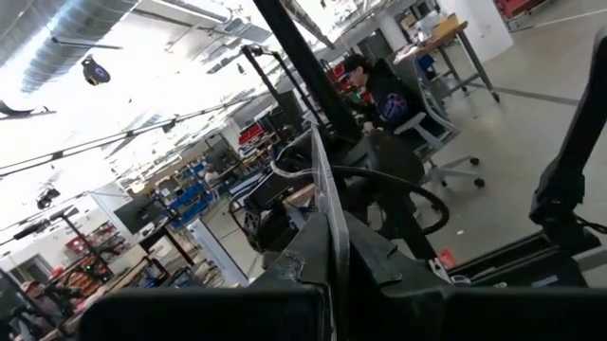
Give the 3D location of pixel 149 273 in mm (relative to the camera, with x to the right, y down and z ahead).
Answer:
(-1927, 1229, 3755)

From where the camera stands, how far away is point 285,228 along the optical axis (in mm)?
635

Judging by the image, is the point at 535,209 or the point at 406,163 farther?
the point at 535,209

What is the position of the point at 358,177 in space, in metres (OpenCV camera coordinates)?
(0.057, 0.004, 0.335)

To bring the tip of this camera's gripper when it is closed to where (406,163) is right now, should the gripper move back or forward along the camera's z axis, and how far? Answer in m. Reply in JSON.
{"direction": "forward", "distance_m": 0.224}

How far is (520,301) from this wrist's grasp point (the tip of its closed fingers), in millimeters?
76

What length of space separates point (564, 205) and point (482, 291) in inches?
26.54

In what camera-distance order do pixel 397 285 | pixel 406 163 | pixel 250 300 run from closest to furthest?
1. pixel 250 300
2. pixel 397 285
3. pixel 406 163

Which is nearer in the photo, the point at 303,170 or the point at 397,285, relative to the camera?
the point at 397,285

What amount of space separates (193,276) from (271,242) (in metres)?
3.625

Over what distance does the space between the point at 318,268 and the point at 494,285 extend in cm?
72.7

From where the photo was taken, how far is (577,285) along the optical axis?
0.579 meters

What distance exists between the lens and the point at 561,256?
22.89 inches

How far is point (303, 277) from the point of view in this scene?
0.062 meters

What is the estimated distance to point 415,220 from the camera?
60.9 cm

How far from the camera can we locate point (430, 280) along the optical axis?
0.060 metres

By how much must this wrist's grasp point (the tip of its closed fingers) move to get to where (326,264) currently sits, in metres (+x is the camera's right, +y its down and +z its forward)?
(-0.005, 0.001, -0.041)

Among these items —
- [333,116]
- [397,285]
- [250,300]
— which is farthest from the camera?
[333,116]

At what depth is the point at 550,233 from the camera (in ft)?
1.933

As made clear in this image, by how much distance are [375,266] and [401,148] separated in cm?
29.5

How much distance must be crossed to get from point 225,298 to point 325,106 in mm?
536

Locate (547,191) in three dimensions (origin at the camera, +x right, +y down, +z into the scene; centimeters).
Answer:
(43.3, 3.3, 54.3)

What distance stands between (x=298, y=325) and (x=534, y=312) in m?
0.028

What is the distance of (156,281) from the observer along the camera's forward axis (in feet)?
12.311

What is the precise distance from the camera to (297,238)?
0.271ft

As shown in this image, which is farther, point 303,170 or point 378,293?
point 303,170
